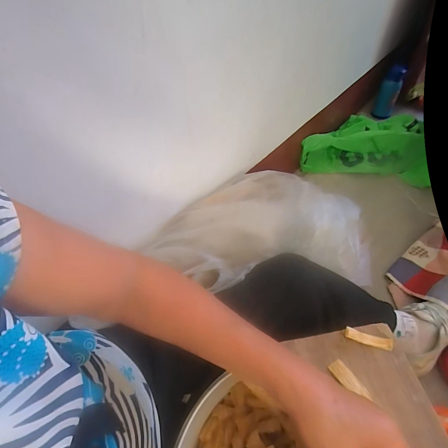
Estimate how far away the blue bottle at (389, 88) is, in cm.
116.3
